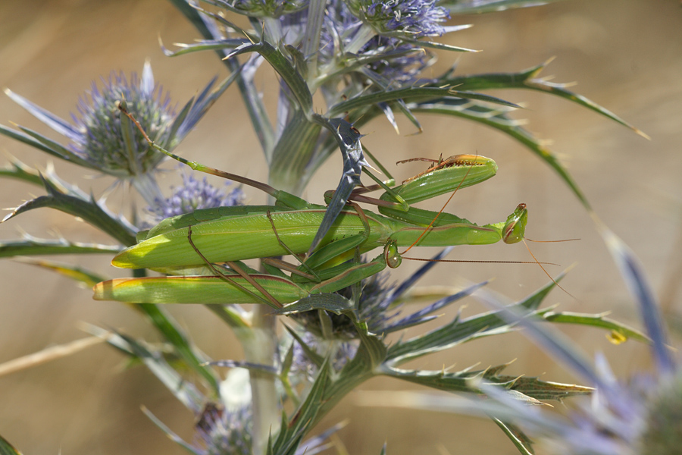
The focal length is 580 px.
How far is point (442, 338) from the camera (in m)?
0.102
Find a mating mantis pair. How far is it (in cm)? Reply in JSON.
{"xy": [297, 240], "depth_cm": 8.7}
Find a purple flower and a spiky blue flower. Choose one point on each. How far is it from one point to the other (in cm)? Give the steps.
Purple flower: at (108, 129), depth: about 10.8 cm
Spiky blue flower: at (369, 312), depth: about 10.5 cm
Gap in the image plane: about 5.9 cm
Depth gap = 10.8 - 10.5 = 0.3 cm
Distance = sqrt(gap in the image plane^2 + depth gap^2) = sqrt(5.9^2 + 0.3^2) = 5.9 cm
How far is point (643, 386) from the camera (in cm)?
6.2
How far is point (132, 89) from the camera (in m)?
0.115
